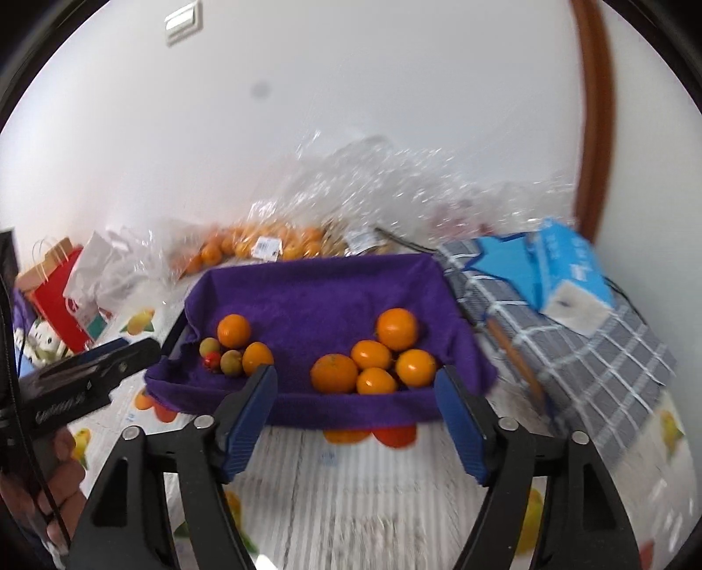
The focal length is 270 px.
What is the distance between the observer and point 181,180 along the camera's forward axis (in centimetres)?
45.4

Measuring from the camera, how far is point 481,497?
151 mm

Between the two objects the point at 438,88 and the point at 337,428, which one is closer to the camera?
the point at 337,428

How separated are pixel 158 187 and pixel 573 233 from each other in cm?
80.4

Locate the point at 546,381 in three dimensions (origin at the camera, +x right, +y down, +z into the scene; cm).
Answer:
(16.6, 7.2, 18.4)

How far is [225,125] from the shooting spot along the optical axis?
1.285 ft

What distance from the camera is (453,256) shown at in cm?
30.9

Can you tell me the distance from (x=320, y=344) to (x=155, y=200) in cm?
55.3

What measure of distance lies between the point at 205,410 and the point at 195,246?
31.8cm

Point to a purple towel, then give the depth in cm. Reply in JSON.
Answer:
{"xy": [316, 290], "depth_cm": 36.0}

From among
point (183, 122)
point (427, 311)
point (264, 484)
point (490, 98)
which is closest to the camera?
point (264, 484)

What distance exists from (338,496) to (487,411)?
0.519 ft

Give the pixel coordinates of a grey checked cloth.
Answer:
[592, 351]

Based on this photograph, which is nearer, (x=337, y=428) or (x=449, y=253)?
(x=337, y=428)

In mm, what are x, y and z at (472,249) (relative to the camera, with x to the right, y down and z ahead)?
(151, -63, 324)

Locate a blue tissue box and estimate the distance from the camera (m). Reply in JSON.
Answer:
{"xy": [571, 272], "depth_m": 0.224}

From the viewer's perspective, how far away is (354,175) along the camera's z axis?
0.426 m

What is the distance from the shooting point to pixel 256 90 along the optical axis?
0.354m

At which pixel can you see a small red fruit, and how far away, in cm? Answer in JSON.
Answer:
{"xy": [212, 360], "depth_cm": 25.6}

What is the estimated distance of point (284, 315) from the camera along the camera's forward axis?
0.325 metres

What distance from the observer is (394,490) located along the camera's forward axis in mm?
169
